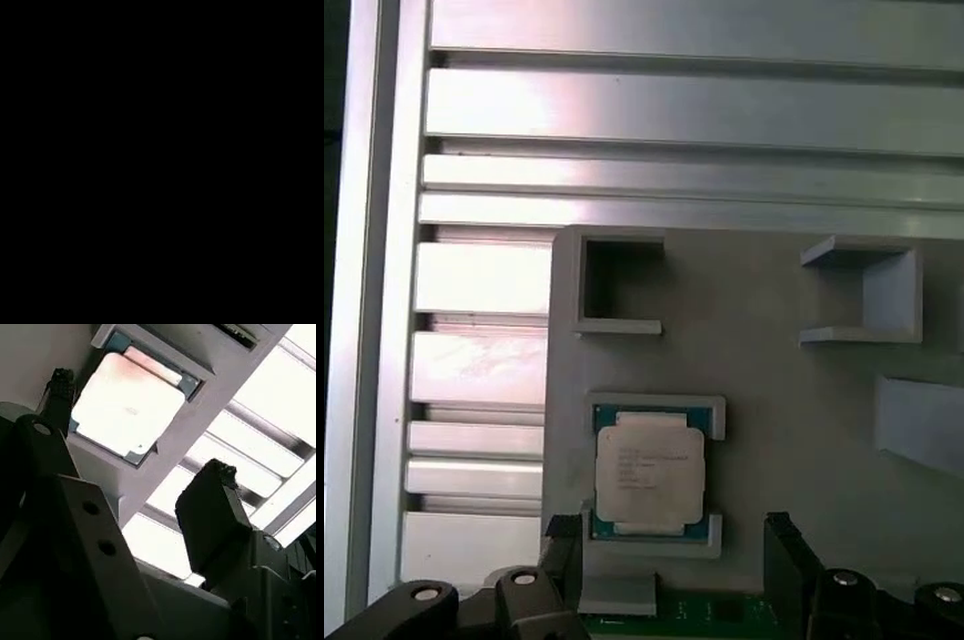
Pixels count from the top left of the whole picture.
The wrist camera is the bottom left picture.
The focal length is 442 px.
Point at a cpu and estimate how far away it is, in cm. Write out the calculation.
Pixel: (126, 404)
Opposite edges: (86, 385), (162, 432)
Span in pixels = sqrt((162 - 86)^2 + (432 - 385)^2) = 89 px
Actual span ≈ 4.3 cm
Depth = focal length * actual span / span in pixels = 442 * 4.3 / 89 = 21.4 cm
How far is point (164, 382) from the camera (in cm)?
19.7
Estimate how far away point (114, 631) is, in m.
0.063
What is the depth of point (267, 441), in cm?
23.7
